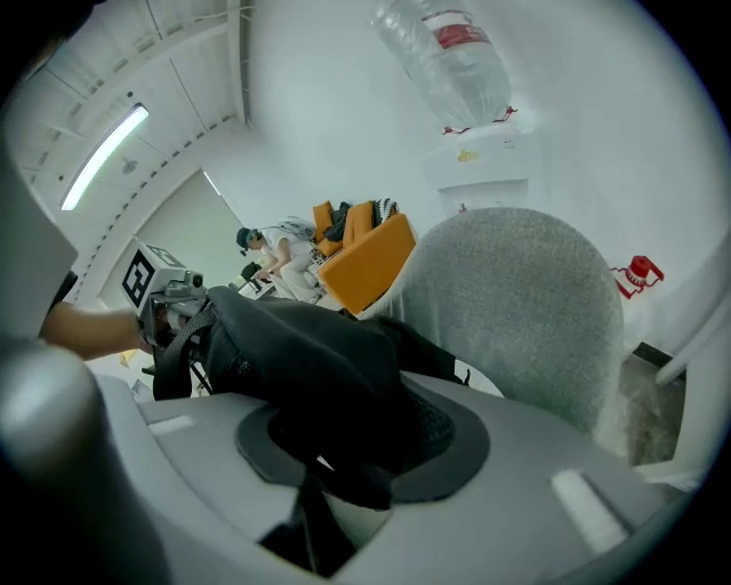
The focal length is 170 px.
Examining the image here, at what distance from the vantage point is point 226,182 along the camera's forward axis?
2097 millimetres

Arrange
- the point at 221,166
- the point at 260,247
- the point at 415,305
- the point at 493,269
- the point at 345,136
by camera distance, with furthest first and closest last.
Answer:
1. the point at 221,166
2. the point at 260,247
3. the point at 345,136
4. the point at 415,305
5. the point at 493,269

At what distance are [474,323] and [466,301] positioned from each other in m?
0.041

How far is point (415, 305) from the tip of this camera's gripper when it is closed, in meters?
0.219

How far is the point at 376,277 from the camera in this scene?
1.104 meters

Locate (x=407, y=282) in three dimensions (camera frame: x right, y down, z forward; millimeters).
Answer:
(75, -11, 290)

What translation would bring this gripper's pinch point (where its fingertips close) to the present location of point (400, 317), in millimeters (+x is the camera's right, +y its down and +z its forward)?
(79, 1, 223)

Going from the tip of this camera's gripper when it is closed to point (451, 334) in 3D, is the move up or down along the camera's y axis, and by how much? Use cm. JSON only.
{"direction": "down", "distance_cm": 2.6}

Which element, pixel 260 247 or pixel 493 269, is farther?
pixel 260 247

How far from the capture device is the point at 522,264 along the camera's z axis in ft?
0.461

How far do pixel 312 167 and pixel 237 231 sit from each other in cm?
195.5

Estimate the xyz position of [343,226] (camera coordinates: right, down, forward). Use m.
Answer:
(-0.173, -0.539, 1.450)

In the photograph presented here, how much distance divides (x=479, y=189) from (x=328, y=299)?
5.032ft

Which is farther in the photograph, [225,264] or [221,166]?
[225,264]

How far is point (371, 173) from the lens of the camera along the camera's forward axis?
101.9cm

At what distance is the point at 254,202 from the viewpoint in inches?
94.41

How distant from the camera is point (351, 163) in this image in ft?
3.592

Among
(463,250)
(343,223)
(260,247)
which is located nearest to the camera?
(463,250)

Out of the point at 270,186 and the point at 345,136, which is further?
the point at 270,186

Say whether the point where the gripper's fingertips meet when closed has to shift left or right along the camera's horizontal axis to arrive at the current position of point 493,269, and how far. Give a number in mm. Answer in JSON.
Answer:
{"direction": "right", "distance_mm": 162}

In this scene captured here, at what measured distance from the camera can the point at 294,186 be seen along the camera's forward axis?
233.5 centimetres

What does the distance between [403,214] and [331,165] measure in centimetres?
79.2

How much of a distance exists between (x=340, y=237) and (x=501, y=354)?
1459mm

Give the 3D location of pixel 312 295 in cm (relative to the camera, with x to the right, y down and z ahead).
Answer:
(-54.1, 6.7, 180.6)

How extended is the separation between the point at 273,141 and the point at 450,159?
2.653 m

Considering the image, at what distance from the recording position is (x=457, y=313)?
25.3 centimetres

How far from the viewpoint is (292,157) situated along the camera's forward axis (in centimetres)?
170.4
